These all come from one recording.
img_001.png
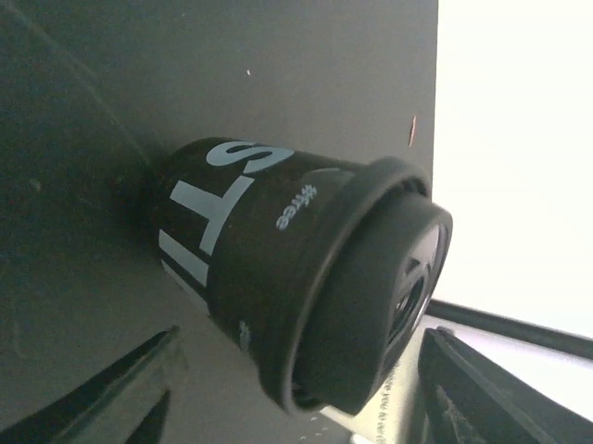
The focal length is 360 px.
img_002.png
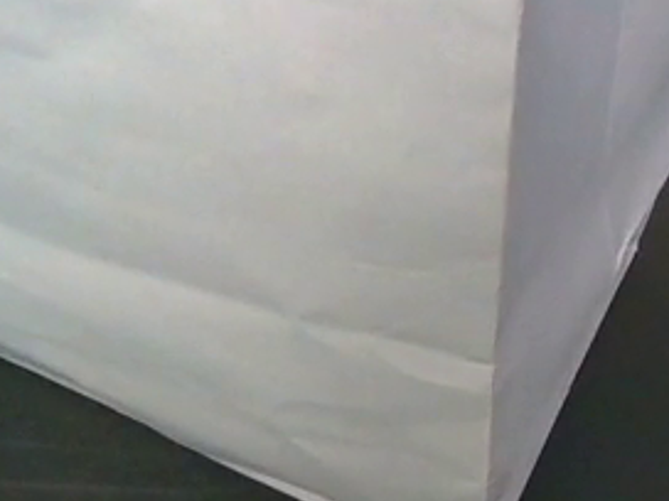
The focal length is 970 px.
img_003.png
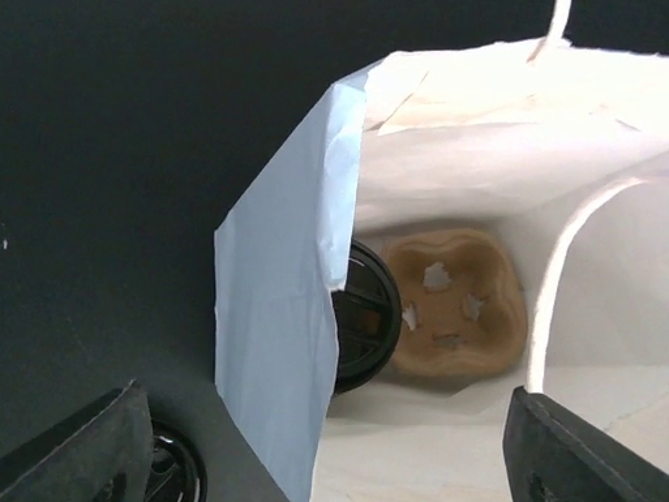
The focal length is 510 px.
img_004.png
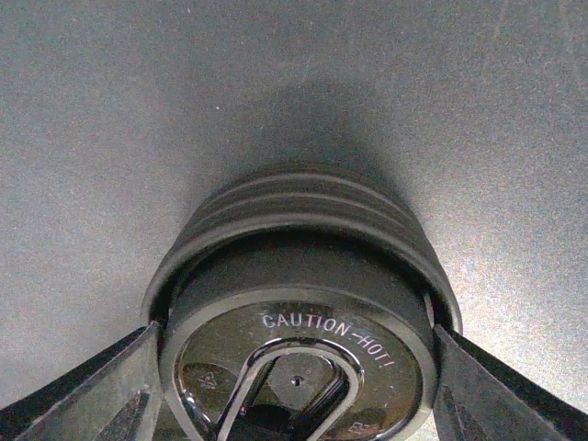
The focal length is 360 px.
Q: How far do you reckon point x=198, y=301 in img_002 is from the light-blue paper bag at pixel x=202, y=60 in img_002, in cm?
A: 5.5 centimetres.
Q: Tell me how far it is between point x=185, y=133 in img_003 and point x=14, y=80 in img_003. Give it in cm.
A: 12.7 centimetres.
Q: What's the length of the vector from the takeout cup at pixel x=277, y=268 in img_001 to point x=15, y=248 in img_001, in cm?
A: 9.1 centimetres.
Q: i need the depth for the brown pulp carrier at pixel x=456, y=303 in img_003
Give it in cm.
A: 40.4 centimetres.
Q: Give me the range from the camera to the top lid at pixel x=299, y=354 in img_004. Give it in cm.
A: 8.7 centimetres.
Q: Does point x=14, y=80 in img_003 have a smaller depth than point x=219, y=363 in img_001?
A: No.
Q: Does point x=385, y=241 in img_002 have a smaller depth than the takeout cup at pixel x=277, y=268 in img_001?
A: No.
